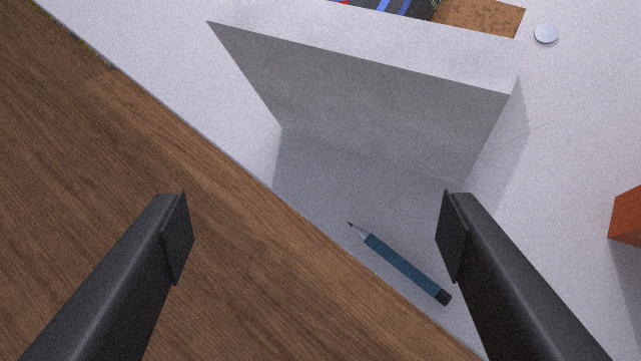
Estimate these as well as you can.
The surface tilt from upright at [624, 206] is 0°.
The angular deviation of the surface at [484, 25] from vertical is 90°.
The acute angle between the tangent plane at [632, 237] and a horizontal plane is 90°.
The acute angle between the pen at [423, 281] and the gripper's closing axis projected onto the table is 41°.
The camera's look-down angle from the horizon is 70°.
